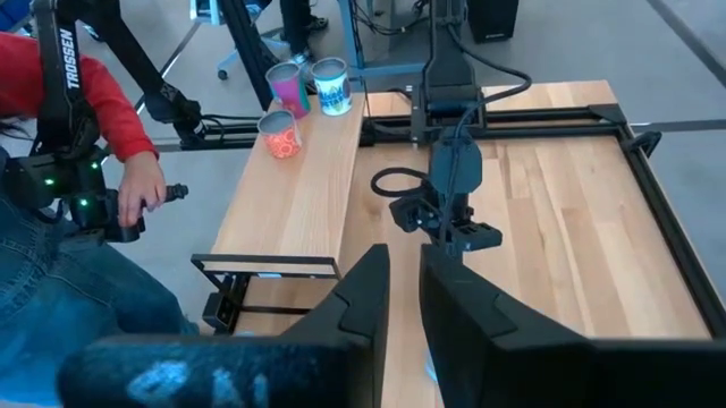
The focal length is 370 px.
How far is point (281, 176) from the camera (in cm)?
62.5
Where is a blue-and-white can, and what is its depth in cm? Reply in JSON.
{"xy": [329, 69], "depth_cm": 66.0}
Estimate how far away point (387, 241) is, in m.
0.690
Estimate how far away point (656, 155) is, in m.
1.772
